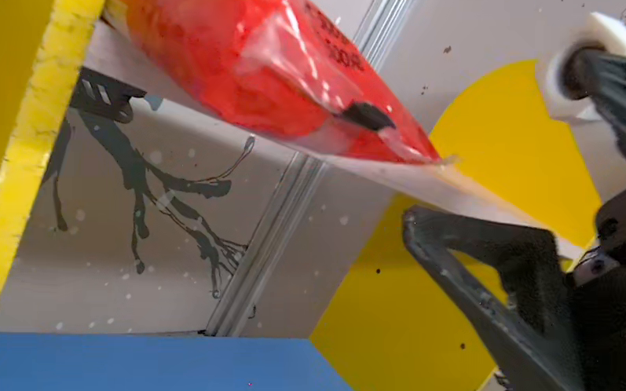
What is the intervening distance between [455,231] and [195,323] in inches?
28.88

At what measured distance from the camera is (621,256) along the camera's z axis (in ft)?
0.654

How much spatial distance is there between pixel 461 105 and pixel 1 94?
53.0 centimetres

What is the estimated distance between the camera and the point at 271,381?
0.547 metres

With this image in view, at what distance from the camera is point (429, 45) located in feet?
2.498

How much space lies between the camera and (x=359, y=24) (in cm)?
78.5

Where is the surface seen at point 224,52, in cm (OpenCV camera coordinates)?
(-1.9, -2.7, 11.1)

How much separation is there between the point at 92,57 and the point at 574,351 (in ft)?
0.587

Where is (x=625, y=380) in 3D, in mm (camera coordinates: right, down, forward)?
(96, 55, 172)

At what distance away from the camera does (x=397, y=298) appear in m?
0.616

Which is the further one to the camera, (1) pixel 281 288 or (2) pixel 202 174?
(1) pixel 281 288

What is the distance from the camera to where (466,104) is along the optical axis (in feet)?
2.000

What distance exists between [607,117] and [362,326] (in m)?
0.530

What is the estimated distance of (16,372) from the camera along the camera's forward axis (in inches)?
14.26

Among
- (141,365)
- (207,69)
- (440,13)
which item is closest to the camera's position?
(207,69)

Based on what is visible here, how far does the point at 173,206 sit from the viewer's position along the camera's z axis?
2.327 feet

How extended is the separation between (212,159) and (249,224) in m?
0.146

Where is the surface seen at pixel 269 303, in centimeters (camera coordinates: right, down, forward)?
(-7.5, 16.9, 85.9)

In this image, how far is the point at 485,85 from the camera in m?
0.599

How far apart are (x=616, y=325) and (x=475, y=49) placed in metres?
0.577

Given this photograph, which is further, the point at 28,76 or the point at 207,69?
the point at 28,76

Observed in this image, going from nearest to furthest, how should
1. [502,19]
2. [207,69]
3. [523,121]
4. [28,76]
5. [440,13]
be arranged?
[207,69], [28,76], [523,121], [502,19], [440,13]

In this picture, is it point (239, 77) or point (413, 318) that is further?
point (413, 318)
